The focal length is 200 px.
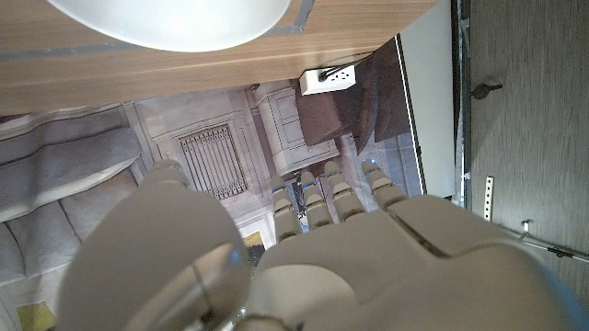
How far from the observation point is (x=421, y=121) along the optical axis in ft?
5.23

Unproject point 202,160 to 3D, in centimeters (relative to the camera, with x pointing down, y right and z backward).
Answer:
(-3.0, -25.4, -58.2)

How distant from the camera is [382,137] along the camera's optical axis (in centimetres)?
69.9

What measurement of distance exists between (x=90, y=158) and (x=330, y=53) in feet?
2.08

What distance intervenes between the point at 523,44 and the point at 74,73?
195.2 cm

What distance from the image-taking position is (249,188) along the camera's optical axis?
0.62m

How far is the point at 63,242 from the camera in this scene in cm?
51.5

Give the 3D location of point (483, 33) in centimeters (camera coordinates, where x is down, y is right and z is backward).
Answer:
(-82.8, 125.0, -133.3)

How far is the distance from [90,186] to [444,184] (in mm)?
2170

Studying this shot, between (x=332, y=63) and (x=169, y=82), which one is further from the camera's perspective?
(x=332, y=63)

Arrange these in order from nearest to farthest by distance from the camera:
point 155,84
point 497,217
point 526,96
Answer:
point 155,84
point 526,96
point 497,217

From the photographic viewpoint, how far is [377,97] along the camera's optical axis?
2.220 ft

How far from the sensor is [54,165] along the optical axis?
50.1 centimetres

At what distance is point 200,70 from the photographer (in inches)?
16.71

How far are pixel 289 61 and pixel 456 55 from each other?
1663 millimetres

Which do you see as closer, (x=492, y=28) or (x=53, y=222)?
(x=53, y=222)

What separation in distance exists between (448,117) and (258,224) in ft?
5.80

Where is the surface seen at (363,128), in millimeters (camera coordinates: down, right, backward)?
(-133, 238, -680)

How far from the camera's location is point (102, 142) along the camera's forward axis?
1.717 feet

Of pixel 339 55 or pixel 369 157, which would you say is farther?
pixel 369 157

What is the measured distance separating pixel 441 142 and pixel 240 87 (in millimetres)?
1733

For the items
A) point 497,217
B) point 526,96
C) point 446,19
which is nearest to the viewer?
point 526,96

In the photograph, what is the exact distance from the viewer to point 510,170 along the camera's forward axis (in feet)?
4.67
